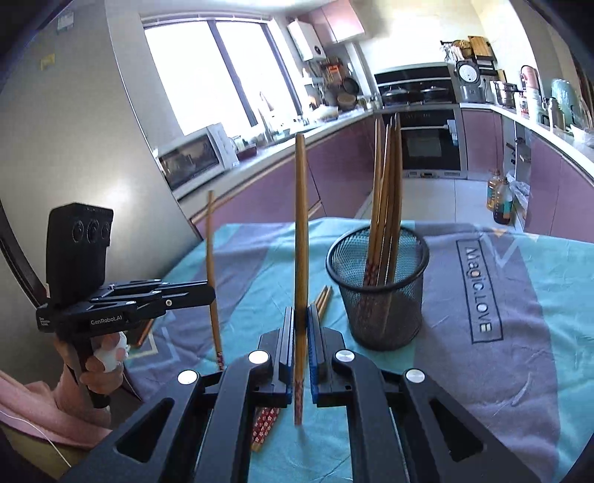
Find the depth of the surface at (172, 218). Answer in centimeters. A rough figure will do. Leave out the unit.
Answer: 57
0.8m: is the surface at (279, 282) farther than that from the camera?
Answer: no
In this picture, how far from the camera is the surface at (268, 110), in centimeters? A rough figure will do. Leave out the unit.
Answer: 132
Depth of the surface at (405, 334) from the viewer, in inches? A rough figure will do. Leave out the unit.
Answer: 8
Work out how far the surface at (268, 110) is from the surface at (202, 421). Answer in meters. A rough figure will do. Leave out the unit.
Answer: 1.65
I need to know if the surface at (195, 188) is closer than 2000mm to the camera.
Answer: yes
